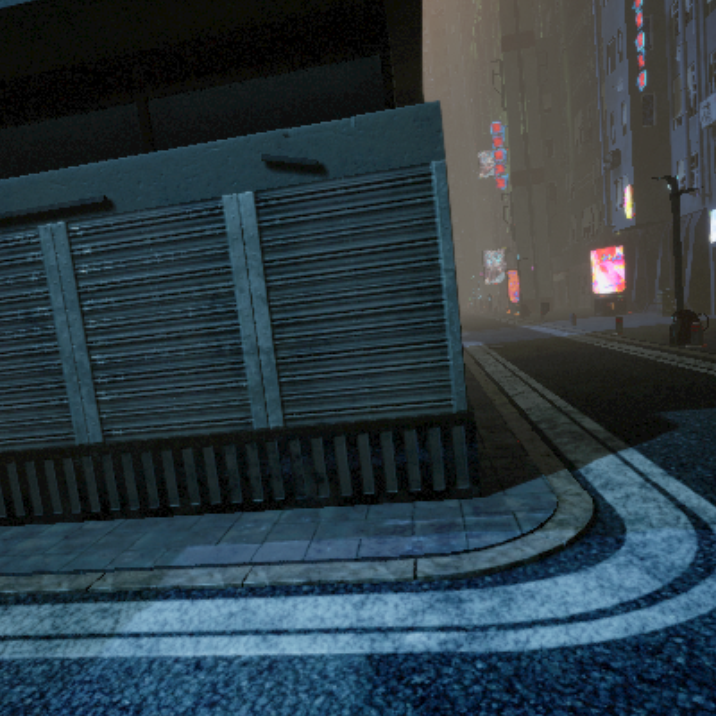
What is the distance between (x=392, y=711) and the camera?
263cm

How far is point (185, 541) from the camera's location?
4907 mm

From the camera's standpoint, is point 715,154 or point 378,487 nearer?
point 378,487

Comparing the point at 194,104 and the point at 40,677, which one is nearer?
the point at 40,677

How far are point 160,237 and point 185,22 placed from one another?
8.14 feet

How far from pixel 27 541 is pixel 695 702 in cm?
546

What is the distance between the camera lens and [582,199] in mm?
38595

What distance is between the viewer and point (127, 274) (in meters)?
5.42

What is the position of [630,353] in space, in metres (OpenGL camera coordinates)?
(6.71, 0.07, -14.59)

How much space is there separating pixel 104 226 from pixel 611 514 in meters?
5.21

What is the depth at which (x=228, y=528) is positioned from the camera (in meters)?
5.11

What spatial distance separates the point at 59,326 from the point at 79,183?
1393mm

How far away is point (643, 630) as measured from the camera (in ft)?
10.2

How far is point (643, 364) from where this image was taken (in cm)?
1260

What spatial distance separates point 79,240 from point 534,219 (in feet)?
133

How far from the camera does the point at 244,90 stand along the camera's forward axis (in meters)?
6.53

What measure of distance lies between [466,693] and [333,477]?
9.25 feet

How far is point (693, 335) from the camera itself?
14.1 meters

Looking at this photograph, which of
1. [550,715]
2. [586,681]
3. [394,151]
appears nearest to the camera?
[550,715]

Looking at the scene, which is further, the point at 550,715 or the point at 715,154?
the point at 715,154

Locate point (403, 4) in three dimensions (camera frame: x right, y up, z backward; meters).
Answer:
(0.47, 3.78, -6.40)

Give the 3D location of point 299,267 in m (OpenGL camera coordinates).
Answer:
(-0.54, 0.81, -5.24)

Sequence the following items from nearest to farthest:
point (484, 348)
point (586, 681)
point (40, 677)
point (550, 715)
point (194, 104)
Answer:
point (550, 715)
point (586, 681)
point (40, 677)
point (194, 104)
point (484, 348)
